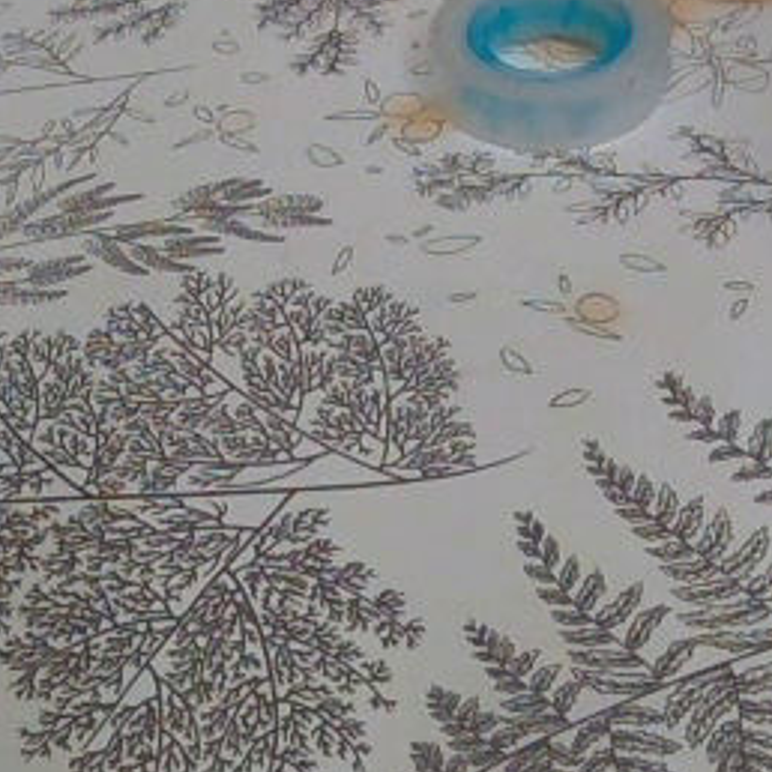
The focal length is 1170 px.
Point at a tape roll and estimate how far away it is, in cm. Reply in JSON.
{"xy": [552, 52], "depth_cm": 25.3}
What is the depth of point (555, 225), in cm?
22.8
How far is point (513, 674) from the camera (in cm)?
17.0
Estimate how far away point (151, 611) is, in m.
0.18
